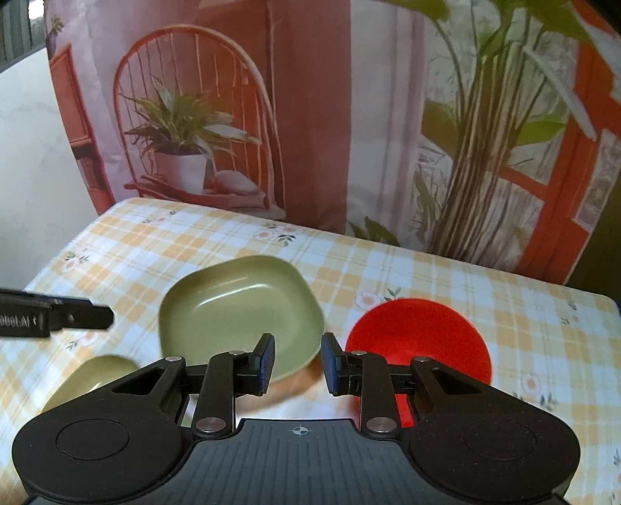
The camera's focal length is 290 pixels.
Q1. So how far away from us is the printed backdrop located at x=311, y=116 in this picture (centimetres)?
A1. about 35.8 centimetres

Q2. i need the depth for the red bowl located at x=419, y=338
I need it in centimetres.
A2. about 24.0 centimetres

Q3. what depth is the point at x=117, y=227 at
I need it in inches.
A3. about 16.9 inches

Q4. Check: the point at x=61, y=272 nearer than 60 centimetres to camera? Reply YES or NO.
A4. YES

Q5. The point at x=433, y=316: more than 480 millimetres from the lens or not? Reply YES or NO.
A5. NO

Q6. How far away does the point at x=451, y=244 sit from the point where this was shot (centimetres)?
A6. about 39.8 centimetres

